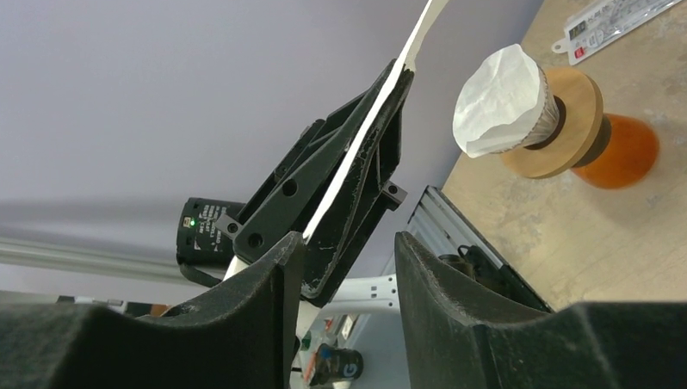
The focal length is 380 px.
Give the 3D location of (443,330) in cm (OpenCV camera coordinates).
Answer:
(1.9, 2.6, 6.9)

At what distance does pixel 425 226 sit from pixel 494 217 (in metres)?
0.181

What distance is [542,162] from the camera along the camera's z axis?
382 mm

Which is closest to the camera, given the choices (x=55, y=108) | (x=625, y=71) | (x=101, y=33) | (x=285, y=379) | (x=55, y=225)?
(x=285, y=379)

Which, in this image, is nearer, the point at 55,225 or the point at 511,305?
the point at 511,305

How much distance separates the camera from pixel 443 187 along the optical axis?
29.49 inches

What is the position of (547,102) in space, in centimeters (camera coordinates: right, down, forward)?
(18.8, -8.4, 33.9)

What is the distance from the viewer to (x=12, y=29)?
49.2cm

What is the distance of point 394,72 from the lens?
0.170 meters

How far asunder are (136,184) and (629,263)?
0.719 metres

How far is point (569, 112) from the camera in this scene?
364mm

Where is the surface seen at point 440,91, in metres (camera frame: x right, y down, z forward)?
(0.178, -0.189, 0.686)

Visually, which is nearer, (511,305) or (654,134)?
(511,305)

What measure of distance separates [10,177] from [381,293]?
0.598 metres

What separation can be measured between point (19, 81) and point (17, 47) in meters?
0.046

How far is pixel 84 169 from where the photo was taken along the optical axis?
606mm

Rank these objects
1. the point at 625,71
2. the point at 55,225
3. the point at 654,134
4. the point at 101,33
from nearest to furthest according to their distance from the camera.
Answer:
the point at 654,134 < the point at 625,71 < the point at 101,33 < the point at 55,225

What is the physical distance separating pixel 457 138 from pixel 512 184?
0.252 metres

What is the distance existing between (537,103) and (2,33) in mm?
647

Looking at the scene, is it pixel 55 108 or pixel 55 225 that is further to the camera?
pixel 55 225

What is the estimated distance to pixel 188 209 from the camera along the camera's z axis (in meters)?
0.281

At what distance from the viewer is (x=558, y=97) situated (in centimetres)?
37.7

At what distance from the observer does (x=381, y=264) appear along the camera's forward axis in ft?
2.874
